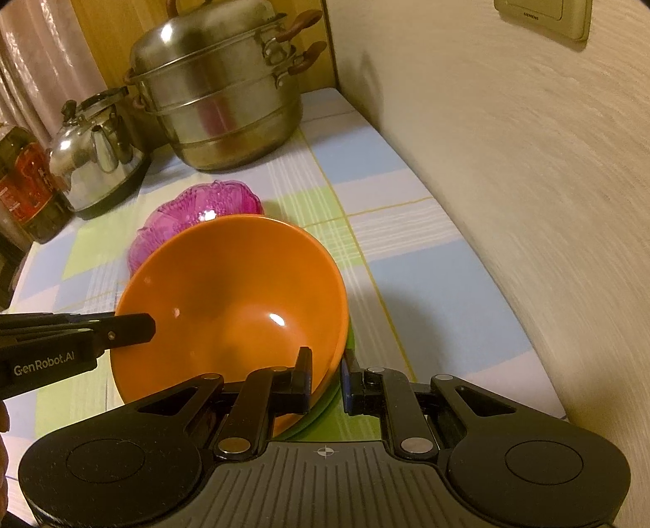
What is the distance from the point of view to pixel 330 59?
61.8cm

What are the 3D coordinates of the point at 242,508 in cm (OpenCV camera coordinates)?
(-1.3, 4.0, 3.8)

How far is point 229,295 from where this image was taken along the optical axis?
0.676 ft

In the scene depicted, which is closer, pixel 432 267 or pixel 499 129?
pixel 499 129

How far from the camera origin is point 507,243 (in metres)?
0.269

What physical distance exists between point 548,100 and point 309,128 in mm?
460

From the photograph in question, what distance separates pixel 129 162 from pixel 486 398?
2.238ft

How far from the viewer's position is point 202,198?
40.5 centimetres

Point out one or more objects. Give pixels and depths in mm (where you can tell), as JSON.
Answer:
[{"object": "green dish", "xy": [328, 396]}, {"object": "checked tablecloth", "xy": [409, 260], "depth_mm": 334}, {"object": "steel steamer pot", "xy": [222, 89], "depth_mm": 385}, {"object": "oil bottle", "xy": [22, 176]}, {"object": "kettle", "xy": [97, 160], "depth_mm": 449}, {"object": "orange bowl", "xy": [234, 293], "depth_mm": 206}]

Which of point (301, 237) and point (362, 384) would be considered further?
point (301, 237)

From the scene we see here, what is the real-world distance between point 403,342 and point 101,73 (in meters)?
0.784

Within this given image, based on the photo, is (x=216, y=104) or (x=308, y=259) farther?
(x=216, y=104)

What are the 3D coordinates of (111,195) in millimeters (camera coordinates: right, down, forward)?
(-431, -145, 517)

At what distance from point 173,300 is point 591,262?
29.0cm

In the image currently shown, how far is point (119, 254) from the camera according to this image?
44.1 centimetres

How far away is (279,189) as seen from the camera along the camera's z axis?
17.67 inches

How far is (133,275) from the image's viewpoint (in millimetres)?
166

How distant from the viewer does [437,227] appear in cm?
35.6
